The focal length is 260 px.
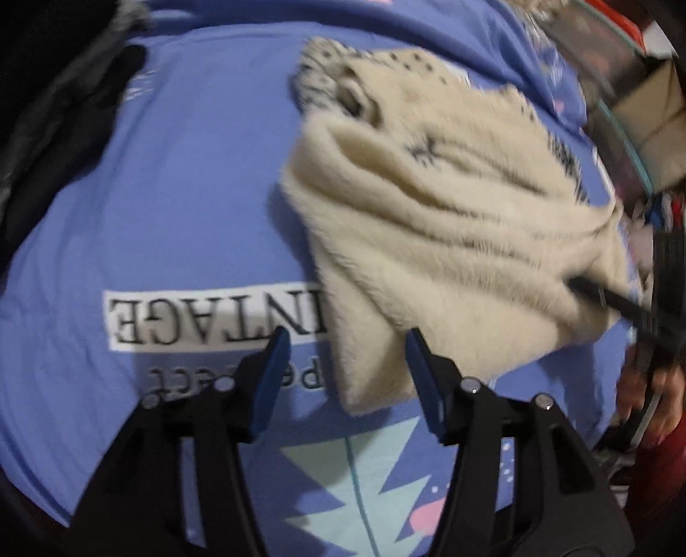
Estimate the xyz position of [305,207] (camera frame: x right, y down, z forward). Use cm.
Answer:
(-2.1, -3.4, 13.4)

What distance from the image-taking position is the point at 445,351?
0.416 feet

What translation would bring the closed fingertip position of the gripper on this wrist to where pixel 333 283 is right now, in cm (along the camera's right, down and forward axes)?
(-0.6, -2.9, 0.2)

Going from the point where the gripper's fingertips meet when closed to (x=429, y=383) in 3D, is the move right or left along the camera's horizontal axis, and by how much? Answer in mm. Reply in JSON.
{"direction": "right", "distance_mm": 29}

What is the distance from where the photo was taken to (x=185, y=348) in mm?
125

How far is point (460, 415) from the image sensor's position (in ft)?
0.218

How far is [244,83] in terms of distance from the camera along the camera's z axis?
199 mm

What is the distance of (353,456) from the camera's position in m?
0.134

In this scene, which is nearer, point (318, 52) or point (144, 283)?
point (144, 283)

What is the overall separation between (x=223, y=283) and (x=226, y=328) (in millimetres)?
26

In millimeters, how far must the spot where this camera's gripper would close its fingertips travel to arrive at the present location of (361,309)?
18

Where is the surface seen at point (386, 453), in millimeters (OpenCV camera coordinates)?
(26, 116, 140)

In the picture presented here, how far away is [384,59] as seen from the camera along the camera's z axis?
236 mm

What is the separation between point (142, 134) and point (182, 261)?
12.6 centimetres

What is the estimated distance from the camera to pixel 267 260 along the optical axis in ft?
0.516

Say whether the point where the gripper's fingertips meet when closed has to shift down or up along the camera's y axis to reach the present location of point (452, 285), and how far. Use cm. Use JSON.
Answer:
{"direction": "up", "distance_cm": 2.8}

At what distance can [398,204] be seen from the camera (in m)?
0.132

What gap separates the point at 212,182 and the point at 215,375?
12.6 centimetres

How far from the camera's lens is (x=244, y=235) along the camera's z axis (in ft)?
0.515

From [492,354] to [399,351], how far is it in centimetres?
6.2

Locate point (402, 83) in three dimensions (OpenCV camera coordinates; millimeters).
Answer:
(52, -174, 194)

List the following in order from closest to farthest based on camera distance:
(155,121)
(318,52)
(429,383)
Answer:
(429,383), (155,121), (318,52)

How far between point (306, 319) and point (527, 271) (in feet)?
0.476

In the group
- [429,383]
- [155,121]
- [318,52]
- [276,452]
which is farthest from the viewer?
[318,52]

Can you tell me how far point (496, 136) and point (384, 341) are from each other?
0.223 meters

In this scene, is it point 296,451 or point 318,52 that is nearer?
point 296,451
